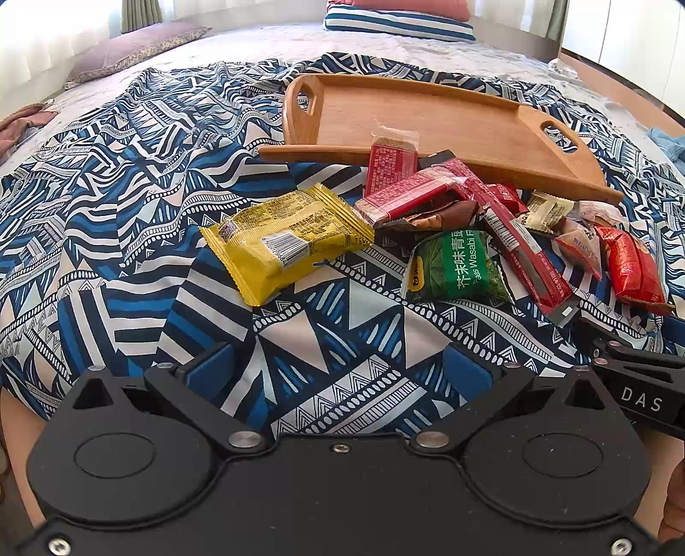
[INFO] the thin red packet located at 392,161 depth (from camera): 221 millimeters.
[INFO] viewer distance to the yellow pack located at 285,240: 172 millimeters.
[INFO] measured depth of the patterned blue cloth located at 107,214: 205 millimeters.
[INFO] distance from camera to the green pea bag located at 456,267: 163 millimeters.
[INFO] range to the spot at pixel 549,125: 350 millimeters.
[INFO] more distant of the spot at pixel 180,18 / the spot at pixel 193,284: The spot at pixel 180,18.
[INFO] distance from the yellow pack located at 285,240 to the green pea bag located at 456,267: 94 millimeters.
